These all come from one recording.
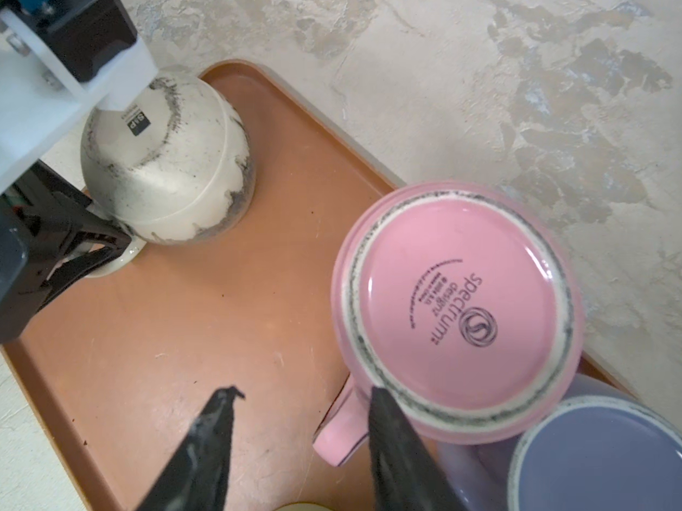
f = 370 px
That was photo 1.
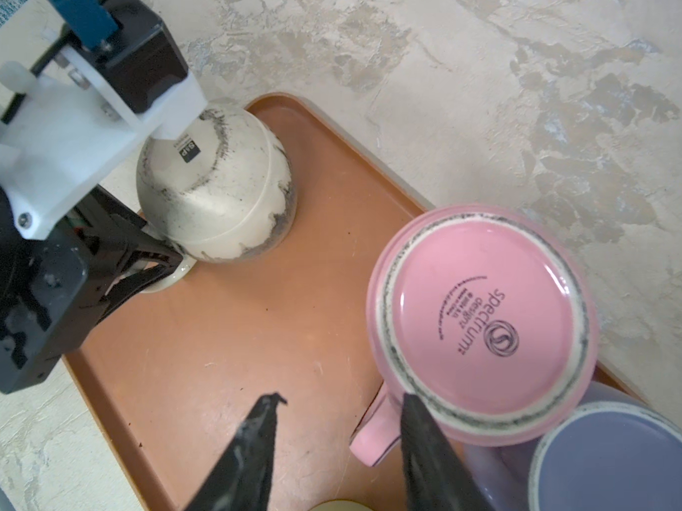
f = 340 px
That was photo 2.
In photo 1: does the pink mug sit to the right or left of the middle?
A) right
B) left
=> A)
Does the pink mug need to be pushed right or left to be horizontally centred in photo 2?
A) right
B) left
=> B)
